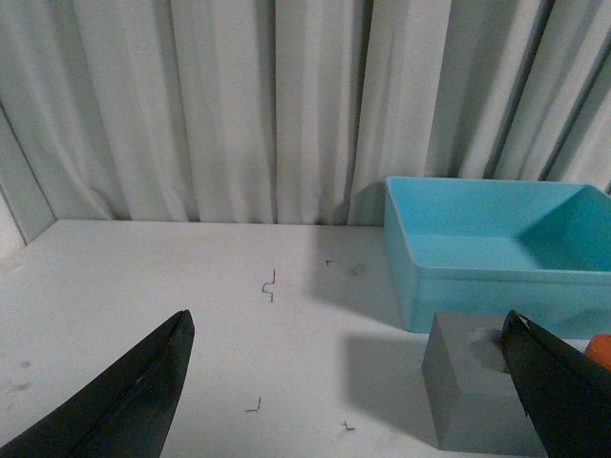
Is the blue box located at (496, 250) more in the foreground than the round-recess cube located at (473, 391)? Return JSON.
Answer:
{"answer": false}
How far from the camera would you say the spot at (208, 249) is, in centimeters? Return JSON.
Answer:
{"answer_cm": 59.6}
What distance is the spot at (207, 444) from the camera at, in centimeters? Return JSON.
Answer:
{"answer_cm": 33.8}
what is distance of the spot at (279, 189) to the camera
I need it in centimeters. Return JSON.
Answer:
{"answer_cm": 62.1}
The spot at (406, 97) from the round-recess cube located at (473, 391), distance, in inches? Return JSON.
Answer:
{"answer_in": 15.4}
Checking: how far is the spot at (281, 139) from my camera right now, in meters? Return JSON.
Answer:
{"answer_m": 0.567}
